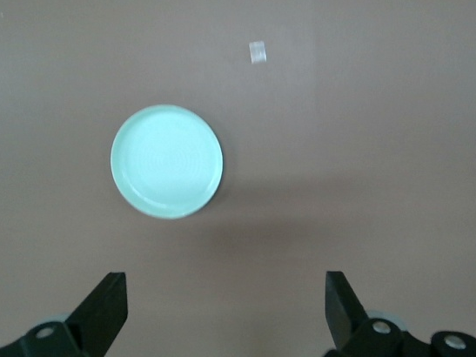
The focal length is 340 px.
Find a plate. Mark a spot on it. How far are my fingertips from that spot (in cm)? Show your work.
Where the fingertips would meet: pixel (226, 279), depth ≈ 16.4 cm
Plate: pixel (167, 152), depth ≈ 56.4 cm
Ahead = object depth - fingertip depth = 56.4 - 16.4 = 40.0 cm
Right of the fingertips ≈ -12.4 cm
Down from the fingertips ≈ -6.1 cm
Straight-line distance = √(ahead² + right² + down²) = √(40.0² + (-12.4)² + (-6.1)²) = 42.3 cm
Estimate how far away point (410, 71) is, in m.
0.534
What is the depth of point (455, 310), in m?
0.597
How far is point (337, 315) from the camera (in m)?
0.130
